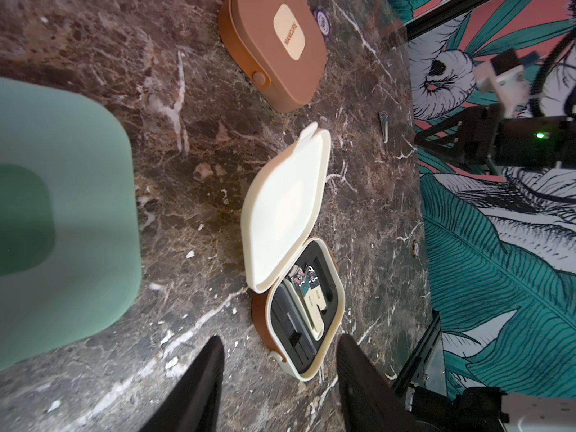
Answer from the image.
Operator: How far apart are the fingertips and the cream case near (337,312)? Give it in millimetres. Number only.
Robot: 209
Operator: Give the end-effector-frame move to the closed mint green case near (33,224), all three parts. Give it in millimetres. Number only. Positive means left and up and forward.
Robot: 101, 38, 24
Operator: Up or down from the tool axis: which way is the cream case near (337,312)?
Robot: down
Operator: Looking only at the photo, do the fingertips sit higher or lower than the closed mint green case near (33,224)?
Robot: lower
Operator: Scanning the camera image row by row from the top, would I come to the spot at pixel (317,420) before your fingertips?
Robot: no
